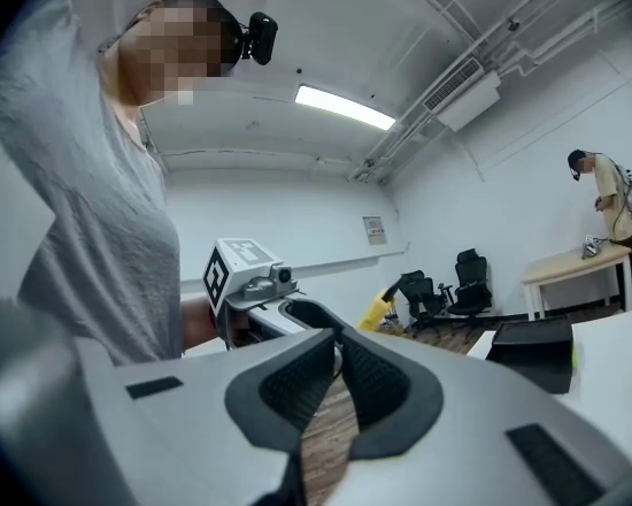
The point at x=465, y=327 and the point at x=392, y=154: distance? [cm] About 296.2 centimetres.
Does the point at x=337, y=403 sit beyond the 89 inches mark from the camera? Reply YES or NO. NO
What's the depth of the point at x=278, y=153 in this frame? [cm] About 214.9 centimetres.
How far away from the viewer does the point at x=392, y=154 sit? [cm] It's about 244.6 centimetres away.
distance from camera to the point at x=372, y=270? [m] The point at x=372, y=270 sits about 2.800 metres away.
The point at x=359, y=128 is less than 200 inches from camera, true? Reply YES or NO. YES
